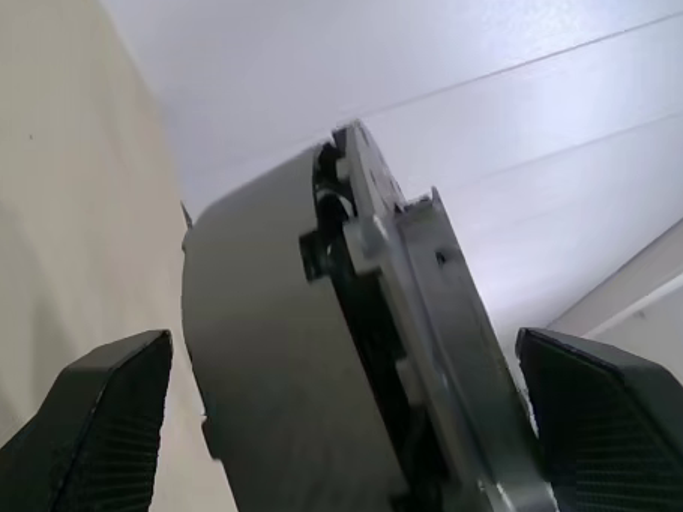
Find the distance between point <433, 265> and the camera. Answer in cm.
9.3 cm
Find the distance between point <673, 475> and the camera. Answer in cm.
6.5 cm
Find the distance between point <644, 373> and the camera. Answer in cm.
7.8 cm
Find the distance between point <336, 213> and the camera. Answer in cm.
9.9 cm
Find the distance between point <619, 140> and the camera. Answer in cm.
93.0 cm
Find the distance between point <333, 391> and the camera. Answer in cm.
8.1 cm
